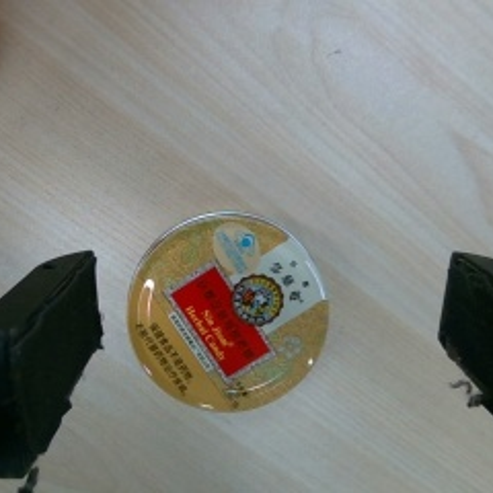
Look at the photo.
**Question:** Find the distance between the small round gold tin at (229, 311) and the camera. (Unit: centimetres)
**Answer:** 15.2

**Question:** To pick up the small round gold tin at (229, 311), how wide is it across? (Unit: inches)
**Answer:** 2.6

